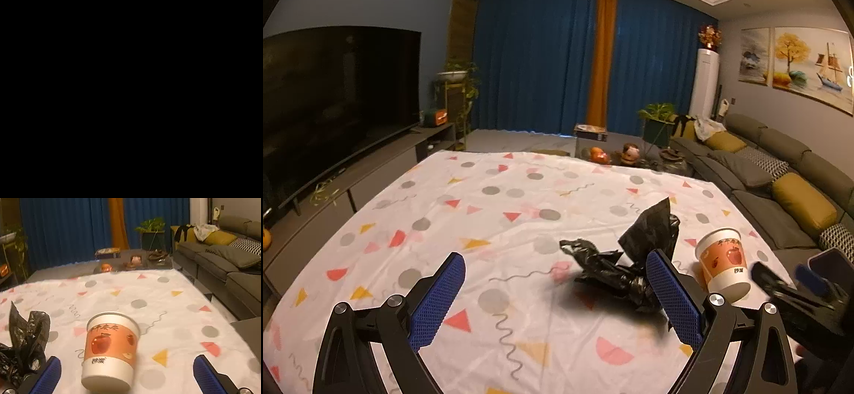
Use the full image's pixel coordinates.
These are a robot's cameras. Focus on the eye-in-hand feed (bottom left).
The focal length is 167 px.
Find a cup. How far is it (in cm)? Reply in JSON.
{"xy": [110, 349], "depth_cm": 15.9}
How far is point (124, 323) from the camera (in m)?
0.183
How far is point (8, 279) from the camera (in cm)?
161.6
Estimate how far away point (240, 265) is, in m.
1.225
